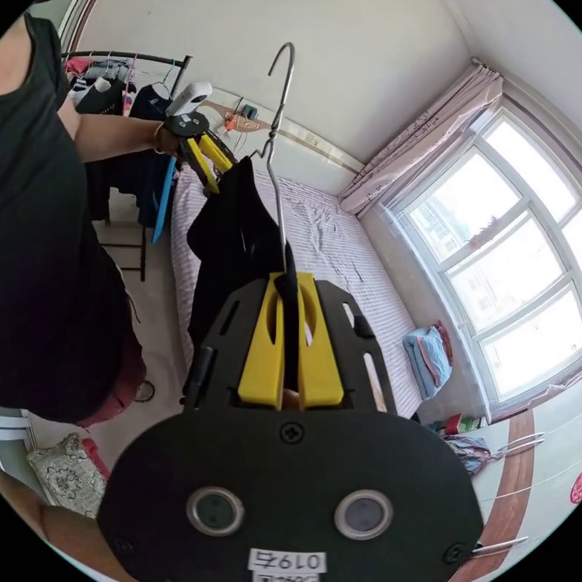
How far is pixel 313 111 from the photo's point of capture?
1.453 meters

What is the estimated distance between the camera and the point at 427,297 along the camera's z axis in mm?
1949

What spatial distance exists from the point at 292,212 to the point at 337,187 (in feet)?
3.164

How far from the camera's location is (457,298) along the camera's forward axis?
6.274 feet

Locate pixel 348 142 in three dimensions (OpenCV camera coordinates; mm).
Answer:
(625, -1585, 1837)

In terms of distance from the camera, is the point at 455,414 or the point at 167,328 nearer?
the point at 167,328

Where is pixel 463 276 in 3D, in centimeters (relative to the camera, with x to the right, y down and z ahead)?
(193.9, -11.6, 186.8)

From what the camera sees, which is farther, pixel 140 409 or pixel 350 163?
pixel 350 163

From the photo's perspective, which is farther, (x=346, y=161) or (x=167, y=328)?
(x=346, y=161)

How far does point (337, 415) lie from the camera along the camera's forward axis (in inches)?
2.05

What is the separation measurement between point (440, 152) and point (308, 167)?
1.531 meters

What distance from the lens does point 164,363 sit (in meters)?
1.173

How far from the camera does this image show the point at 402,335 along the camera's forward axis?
1801mm

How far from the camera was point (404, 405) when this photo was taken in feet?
4.474

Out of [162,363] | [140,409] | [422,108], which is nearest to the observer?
[140,409]

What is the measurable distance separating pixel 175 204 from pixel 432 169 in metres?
2.606

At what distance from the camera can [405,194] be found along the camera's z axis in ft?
6.925

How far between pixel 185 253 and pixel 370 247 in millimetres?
2022

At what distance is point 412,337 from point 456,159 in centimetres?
208.2

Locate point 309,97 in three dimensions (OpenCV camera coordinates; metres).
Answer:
(0.165, -1.667, 1.311)

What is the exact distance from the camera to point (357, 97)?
1.354m

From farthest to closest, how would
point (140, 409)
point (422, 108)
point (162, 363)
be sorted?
point (422, 108) → point (162, 363) → point (140, 409)

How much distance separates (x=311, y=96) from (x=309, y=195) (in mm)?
1026
